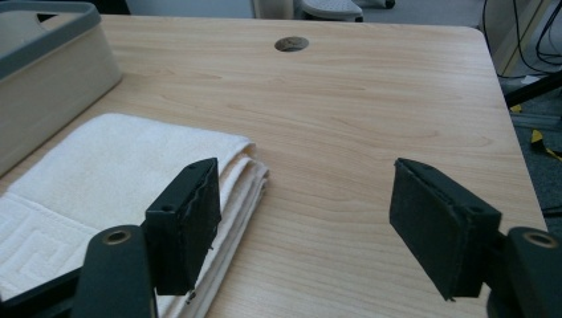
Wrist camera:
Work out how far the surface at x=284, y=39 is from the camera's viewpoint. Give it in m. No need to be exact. 0.42 meters
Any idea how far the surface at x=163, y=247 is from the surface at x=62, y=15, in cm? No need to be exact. 44 centimeters
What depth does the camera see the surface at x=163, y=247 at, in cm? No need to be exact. 7 centimeters
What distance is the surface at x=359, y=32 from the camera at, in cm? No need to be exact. 41 centimeters
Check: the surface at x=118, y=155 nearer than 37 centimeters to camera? yes
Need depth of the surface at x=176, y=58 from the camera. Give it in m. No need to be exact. 0.41 meters
